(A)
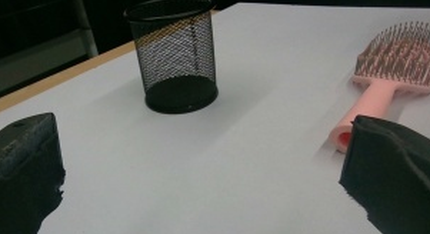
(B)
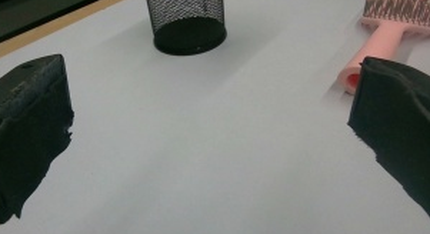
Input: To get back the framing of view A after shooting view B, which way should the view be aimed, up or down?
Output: Up.
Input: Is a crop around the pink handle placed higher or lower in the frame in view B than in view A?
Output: Higher.
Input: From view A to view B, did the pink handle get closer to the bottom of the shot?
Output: No.
